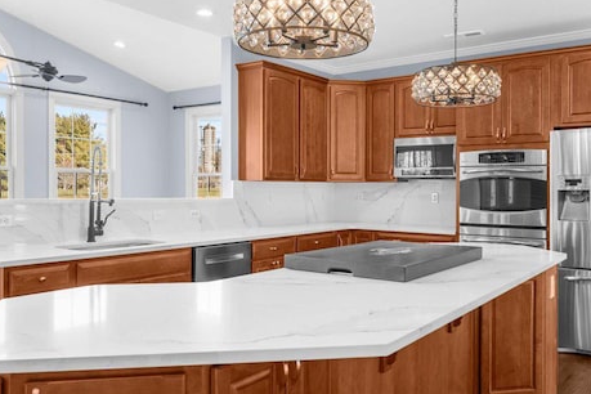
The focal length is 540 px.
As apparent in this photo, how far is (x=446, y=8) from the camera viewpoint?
12.8 feet

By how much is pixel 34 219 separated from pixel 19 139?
3700 mm

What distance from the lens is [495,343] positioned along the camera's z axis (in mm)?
2745

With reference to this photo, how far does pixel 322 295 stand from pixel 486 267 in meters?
0.95

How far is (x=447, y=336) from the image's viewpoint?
2331mm

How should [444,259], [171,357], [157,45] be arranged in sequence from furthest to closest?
1. [157,45]
2. [444,259]
3. [171,357]

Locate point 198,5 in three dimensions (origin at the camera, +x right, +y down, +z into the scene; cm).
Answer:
(-70, -139, 390)

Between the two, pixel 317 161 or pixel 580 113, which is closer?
pixel 580 113

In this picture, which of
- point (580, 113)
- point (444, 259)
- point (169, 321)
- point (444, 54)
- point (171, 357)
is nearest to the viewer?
point (171, 357)

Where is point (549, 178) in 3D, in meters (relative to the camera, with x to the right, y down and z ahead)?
(2.00, -0.15, 4.15)

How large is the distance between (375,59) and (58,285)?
12.5 feet

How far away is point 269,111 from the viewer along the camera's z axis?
15.0 ft

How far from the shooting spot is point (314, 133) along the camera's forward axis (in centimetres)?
515

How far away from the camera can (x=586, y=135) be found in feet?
12.9

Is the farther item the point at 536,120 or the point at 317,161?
the point at 317,161

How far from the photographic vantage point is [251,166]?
4603 millimetres

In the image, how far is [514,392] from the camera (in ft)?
9.11

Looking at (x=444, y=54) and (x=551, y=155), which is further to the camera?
(x=444, y=54)

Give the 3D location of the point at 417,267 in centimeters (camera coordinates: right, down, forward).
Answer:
(47, 27, 205)

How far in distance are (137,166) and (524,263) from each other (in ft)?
21.2

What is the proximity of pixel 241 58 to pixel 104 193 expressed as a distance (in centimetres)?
395

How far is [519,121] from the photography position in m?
4.33

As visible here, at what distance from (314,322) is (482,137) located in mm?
3556
